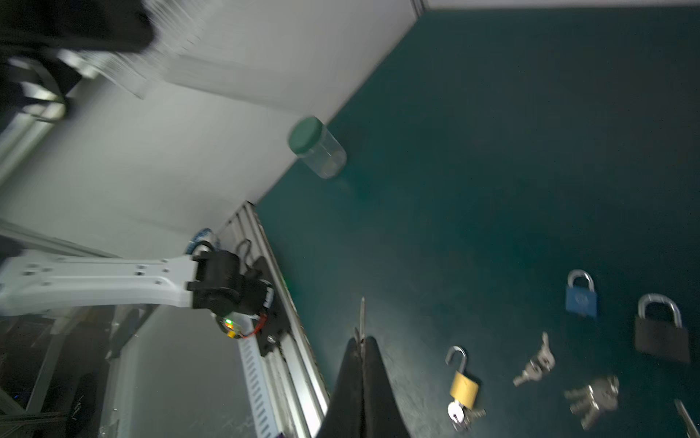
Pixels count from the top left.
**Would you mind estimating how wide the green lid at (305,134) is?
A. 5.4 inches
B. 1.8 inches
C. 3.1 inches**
C. 3.1 inches

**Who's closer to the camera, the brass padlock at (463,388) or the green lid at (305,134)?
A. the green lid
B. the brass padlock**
B. the brass padlock

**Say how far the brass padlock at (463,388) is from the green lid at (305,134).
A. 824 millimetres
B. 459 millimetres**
B. 459 millimetres

